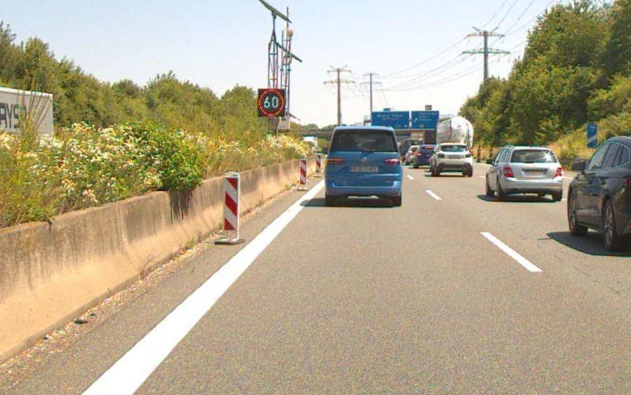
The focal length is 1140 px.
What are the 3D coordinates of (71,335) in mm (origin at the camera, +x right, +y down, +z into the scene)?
(-1908, 1026, 9133)

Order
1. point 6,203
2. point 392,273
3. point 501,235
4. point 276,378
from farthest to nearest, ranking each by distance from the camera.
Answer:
point 501,235
point 392,273
point 6,203
point 276,378

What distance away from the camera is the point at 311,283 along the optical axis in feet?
40.7

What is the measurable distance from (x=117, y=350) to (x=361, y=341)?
1.83 m

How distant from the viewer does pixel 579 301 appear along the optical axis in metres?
11.0

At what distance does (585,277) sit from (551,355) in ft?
16.0

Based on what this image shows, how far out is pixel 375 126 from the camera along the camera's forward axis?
27256 mm

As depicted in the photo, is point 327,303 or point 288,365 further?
point 327,303

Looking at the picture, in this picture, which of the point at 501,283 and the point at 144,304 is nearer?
the point at 144,304

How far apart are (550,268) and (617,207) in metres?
2.72

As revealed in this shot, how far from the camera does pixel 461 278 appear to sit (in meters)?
12.9

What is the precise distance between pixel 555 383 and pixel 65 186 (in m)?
5.44

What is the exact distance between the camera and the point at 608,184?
55.4 ft

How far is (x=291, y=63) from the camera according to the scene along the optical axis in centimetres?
5275

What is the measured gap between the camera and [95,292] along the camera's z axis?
419 inches

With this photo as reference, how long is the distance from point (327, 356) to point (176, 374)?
1.19m

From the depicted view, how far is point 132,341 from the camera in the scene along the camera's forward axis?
8.86 metres

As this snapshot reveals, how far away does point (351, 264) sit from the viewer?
14379 mm

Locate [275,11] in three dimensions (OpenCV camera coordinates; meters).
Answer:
(-1.68, -7.37, 47.22)

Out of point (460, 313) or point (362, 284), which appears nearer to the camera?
point (460, 313)

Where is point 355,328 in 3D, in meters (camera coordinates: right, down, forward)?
(0.34, 1.03, 9.44)

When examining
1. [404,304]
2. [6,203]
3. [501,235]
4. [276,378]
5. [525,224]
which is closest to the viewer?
[276,378]

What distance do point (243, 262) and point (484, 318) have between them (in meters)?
5.30
